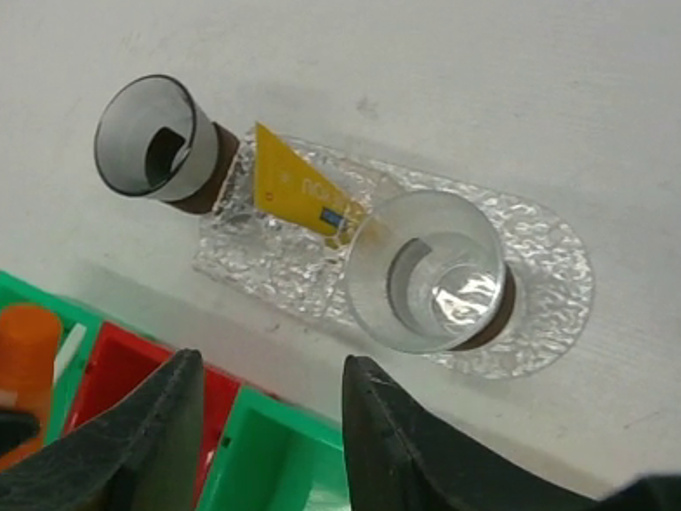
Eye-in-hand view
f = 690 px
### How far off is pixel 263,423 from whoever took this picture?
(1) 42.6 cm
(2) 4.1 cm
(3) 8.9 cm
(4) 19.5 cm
(1) 42.6 cm

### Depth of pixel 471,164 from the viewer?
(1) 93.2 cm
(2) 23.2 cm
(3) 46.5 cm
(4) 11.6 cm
(3) 46.5 cm

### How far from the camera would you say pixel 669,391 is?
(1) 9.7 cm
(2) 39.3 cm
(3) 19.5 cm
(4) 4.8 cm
(2) 39.3 cm

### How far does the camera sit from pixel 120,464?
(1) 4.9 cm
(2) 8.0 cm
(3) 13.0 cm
(2) 8.0 cm

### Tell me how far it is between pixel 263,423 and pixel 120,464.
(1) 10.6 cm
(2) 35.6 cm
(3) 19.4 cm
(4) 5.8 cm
(2) 35.6 cm

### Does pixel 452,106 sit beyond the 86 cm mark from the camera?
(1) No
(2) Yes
(1) No

